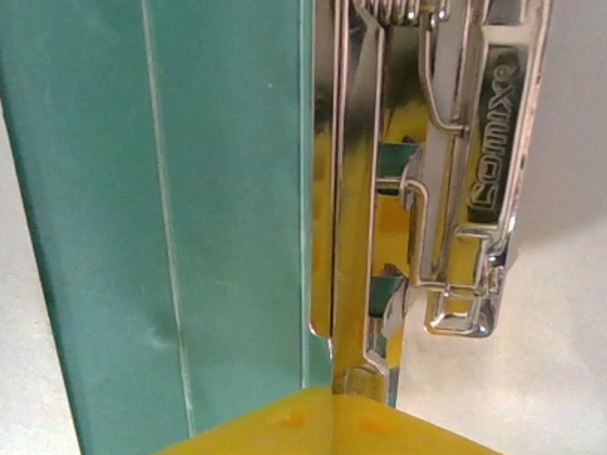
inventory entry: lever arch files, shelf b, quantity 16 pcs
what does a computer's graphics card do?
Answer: it processes and renders the images that get shown on the screen.
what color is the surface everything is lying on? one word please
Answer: white
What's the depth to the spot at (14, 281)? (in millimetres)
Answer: Approx. 93 mm.
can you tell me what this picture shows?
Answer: a green file or clipboard-like item with a shiny lever clip along its edge lies on a pale surface, with yellow gripper fingers at the bottom of the view.
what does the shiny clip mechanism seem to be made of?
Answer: it looks like it's made of polished metal.
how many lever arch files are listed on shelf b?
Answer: the entry lists 16 pcs.
